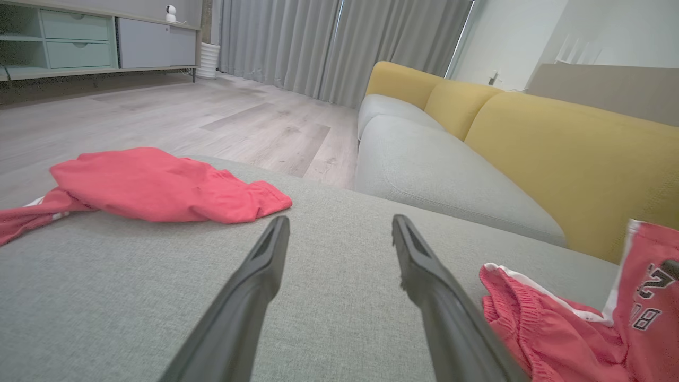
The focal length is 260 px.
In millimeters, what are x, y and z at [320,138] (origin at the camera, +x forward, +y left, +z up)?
(2046, 150, 510)

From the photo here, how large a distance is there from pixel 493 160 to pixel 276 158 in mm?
1133

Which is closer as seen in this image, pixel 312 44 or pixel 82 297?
pixel 82 297

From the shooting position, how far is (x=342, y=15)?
3214 millimetres

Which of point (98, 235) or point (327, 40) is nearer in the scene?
point (98, 235)

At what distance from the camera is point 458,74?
292.3cm

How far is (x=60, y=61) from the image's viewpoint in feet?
4.48

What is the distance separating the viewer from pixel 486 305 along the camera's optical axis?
267mm

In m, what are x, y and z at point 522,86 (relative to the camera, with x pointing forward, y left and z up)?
(1.683, -1.222, 0.775)

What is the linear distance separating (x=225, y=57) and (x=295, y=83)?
102.6 centimetres

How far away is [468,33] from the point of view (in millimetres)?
2967

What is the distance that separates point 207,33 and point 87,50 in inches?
66.34

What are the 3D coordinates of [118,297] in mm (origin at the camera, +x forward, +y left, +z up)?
(208, 184, -79)

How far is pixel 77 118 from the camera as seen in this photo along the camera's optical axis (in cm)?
131.0

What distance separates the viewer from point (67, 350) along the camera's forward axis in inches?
6.65

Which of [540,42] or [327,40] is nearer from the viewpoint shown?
[540,42]

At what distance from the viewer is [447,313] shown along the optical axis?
0.07m

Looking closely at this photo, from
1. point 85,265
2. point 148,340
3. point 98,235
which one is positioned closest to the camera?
point 148,340

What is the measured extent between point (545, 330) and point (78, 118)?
6.522 feet

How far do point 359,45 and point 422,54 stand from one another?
834 millimetres

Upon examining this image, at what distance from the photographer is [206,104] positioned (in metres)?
2.07

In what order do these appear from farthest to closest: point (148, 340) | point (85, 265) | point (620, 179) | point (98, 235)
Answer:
point (620, 179) > point (98, 235) > point (85, 265) > point (148, 340)

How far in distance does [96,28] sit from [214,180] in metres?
2.00
